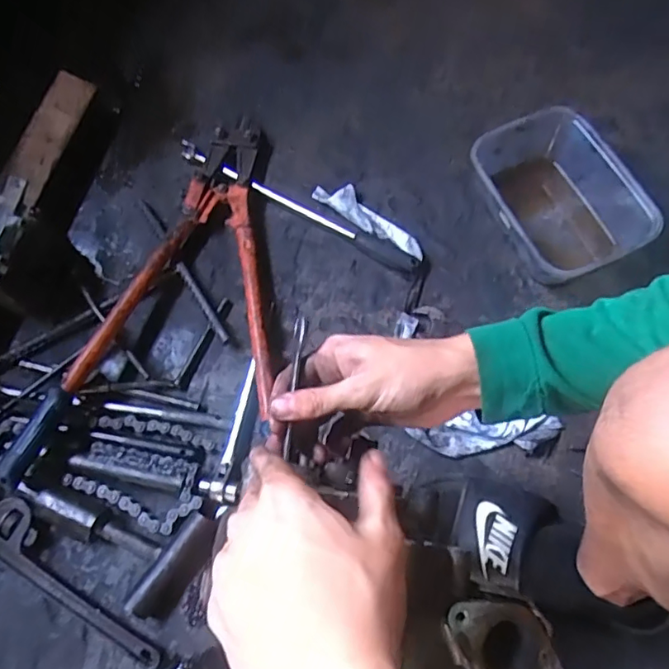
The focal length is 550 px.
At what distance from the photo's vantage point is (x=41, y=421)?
0.645 meters

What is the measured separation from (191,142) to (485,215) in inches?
18.54

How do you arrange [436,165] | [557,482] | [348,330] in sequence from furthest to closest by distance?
[436,165], [348,330], [557,482]

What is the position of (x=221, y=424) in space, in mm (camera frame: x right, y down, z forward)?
(-143, 114, 696)

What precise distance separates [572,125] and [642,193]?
14.1 centimetres

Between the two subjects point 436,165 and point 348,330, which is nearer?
point 348,330

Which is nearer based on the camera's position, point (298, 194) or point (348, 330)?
point (348, 330)

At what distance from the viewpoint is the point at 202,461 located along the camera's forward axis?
2.226ft

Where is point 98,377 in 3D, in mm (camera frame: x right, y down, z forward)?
(-311, 57, 723)

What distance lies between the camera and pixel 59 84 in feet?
2.734

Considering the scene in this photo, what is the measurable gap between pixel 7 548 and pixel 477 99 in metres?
0.908

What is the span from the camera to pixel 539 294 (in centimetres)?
76.3

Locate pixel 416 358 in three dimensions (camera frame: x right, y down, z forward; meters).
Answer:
(0.054, 0.016, 0.362)

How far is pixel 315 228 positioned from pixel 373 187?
0.373 feet

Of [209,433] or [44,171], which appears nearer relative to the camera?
[209,433]

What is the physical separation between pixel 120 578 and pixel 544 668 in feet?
1.548

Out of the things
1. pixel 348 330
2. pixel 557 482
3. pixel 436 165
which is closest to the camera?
pixel 557 482

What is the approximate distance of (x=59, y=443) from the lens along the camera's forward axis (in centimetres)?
69.5

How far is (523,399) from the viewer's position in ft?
1.191

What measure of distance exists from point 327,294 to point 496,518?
0.365 m

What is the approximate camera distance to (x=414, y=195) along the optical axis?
2.709 feet

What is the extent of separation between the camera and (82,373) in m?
0.685

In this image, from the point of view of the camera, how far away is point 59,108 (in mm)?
830
